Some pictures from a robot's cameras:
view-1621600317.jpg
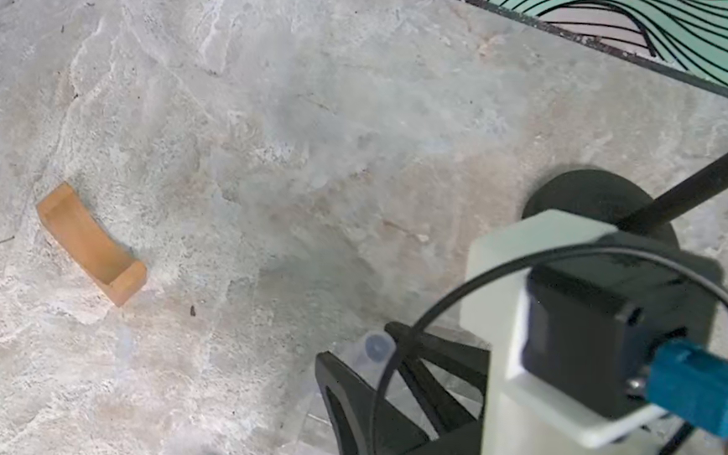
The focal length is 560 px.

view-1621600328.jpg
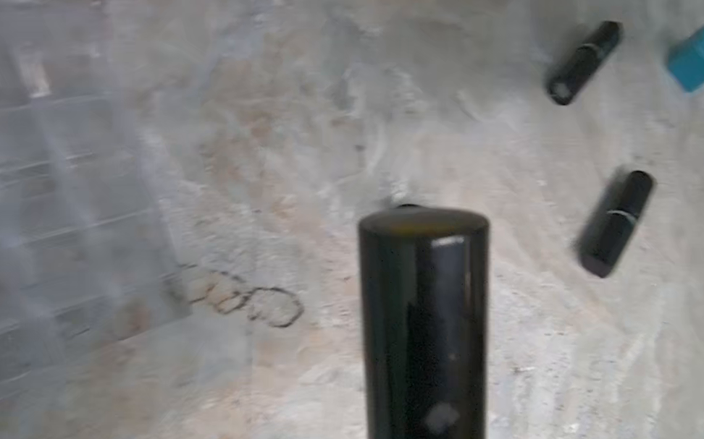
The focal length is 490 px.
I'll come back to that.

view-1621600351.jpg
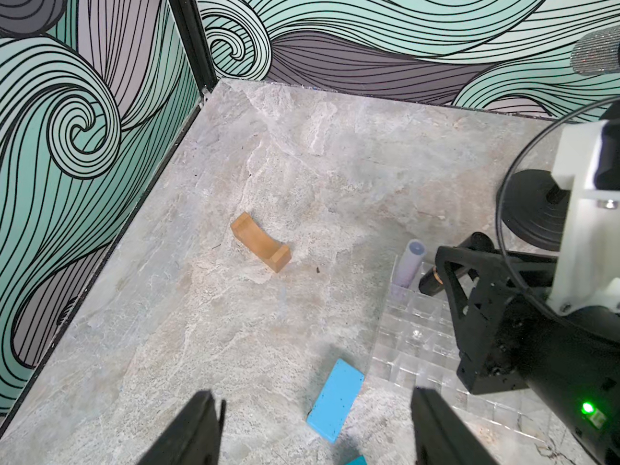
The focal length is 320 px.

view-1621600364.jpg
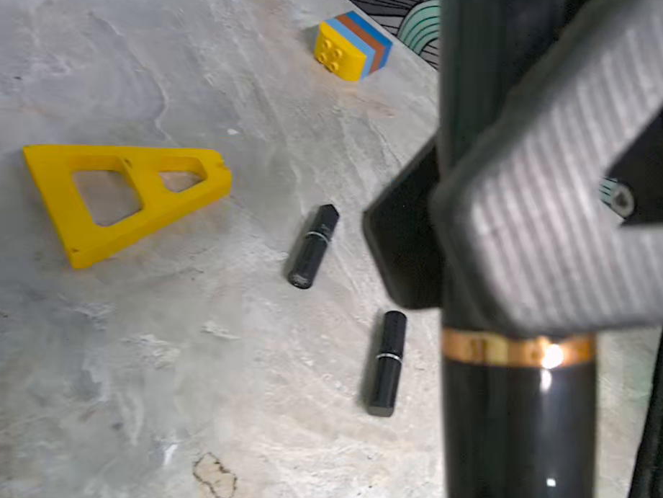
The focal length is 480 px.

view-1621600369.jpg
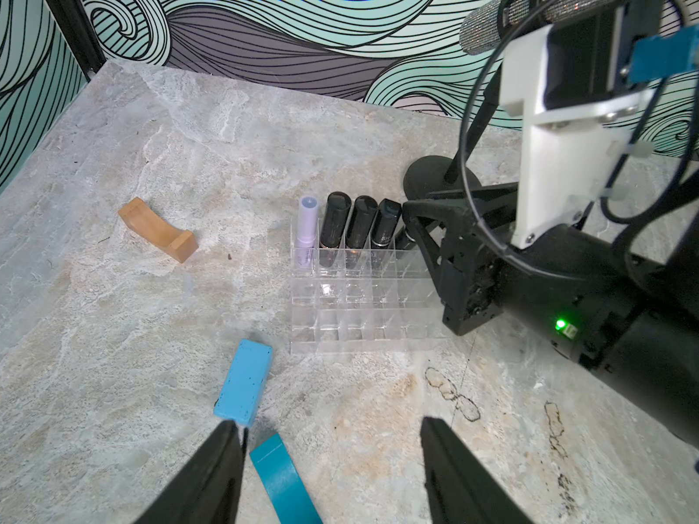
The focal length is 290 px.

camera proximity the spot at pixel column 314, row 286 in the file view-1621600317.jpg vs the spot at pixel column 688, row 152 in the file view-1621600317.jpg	The spot at pixel column 314, row 286 in the file view-1621600317.jpg
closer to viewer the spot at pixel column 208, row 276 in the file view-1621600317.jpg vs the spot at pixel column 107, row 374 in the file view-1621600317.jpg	The spot at pixel column 107, row 374 in the file view-1621600317.jpg
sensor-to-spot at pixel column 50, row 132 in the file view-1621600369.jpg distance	34 cm
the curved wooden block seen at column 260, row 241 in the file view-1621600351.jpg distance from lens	38 cm
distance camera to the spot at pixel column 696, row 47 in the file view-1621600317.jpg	59 cm
